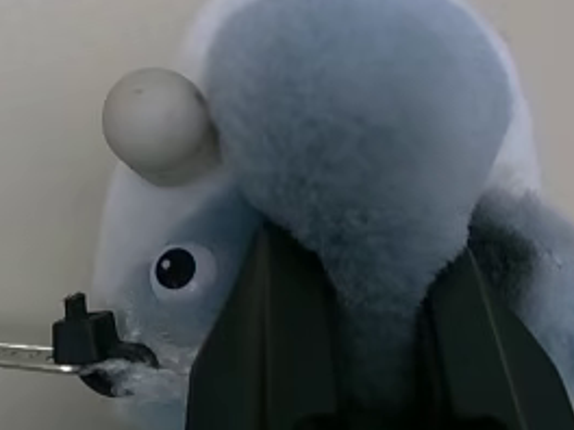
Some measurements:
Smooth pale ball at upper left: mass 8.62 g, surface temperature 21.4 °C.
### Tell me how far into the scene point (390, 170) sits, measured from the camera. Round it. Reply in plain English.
Measured from the camera, point (390, 170) is 0.11 m away.

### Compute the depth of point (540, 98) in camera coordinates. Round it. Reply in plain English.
Point (540, 98) is at a depth of 0.19 m.

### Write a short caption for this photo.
A gripper reaches around part of a fuzzy blue-grey and white toy.

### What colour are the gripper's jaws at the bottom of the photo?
Black

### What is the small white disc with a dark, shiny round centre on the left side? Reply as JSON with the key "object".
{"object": "toy eye"}

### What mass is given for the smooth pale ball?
8.62 g

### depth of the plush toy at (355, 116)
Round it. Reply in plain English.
The estimated depth of the plush toy at (355, 116) from the camera is 0.11 m.

